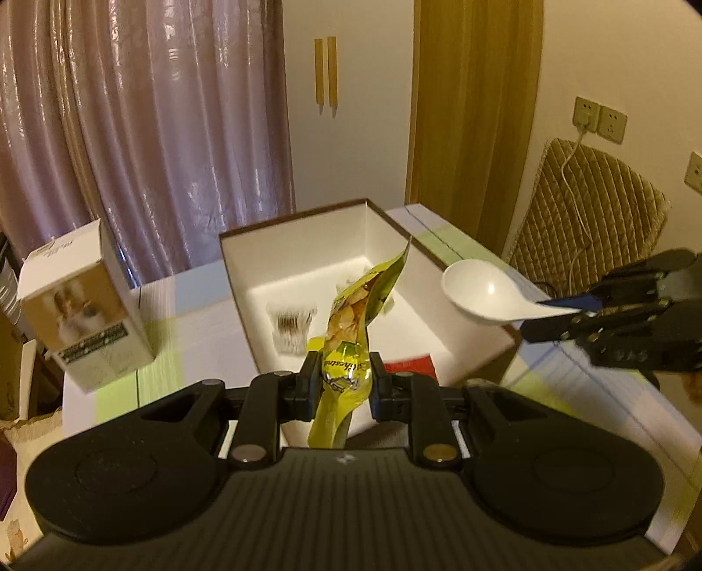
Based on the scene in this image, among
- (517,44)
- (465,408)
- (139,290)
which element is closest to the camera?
(465,408)

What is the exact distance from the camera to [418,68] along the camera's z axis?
544 millimetres

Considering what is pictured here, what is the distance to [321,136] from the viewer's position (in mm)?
1011

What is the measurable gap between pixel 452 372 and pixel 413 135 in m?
0.491

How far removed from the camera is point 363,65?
68.3 cm

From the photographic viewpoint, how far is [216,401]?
0.081 metres

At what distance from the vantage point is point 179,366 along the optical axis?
1.292 ft

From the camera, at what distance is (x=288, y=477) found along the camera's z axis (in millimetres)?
52

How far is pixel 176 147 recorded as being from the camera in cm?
111.9

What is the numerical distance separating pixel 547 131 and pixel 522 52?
0.257 m

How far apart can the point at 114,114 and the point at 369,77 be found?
95.3 centimetres

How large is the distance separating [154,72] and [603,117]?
148.1 cm

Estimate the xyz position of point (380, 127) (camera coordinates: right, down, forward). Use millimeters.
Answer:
(86, -363, 721)

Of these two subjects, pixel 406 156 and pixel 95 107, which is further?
pixel 95 107

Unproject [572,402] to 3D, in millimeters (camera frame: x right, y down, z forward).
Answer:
(304, 165, 335)

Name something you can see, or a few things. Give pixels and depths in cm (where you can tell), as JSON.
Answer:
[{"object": "tall white carton", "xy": [83, 307], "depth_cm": 28.9}, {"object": "spoon", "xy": [482, 294]}, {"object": "yellow-green snack packet", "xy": [351, 325], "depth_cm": 14.0}]

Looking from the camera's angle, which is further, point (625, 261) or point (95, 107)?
point (95, 107)

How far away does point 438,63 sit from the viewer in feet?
1.814
